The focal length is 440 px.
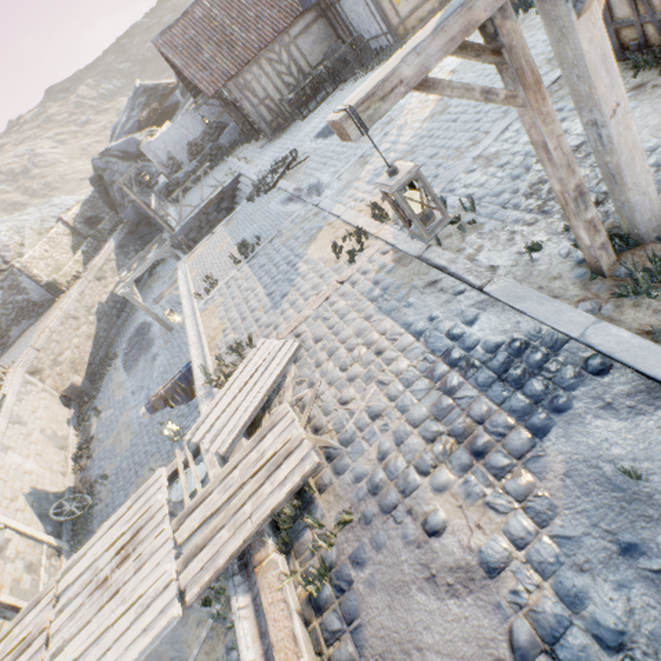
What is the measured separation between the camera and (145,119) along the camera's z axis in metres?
35.3

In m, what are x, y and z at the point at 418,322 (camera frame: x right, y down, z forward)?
(1.14, -0.14, 5.74)

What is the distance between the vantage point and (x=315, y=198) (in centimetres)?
1078

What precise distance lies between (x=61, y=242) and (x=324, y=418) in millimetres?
31808

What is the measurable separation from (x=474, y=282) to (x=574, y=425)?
7.21 ft

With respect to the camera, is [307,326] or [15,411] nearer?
[307,326]

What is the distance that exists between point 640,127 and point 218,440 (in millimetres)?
6945

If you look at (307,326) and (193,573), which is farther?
(307,326)

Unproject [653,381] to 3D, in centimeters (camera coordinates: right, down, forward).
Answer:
(258, 39, 361)

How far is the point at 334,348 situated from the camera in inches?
256

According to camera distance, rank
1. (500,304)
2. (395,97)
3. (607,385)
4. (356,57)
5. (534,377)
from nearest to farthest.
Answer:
(395,97) < (607,385) < (534,377) < (500,304) < (356,57)

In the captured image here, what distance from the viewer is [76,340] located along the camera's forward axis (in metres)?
24.2

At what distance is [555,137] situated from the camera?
3.51 metres

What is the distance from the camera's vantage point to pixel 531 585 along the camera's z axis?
3337mm

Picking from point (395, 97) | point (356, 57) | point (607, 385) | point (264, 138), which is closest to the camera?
point (395, 97)

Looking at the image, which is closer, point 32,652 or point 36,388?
point 32,652

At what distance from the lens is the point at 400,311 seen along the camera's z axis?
609 centimetres

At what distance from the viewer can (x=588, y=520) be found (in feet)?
11.0

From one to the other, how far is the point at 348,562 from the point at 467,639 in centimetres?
124

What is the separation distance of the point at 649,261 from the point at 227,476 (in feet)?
17.0

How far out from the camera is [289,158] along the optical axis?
49.7 ft

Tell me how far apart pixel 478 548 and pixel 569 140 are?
5548 millimetres

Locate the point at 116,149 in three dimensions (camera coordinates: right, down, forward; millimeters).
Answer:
(-16159, -13738, 31907)
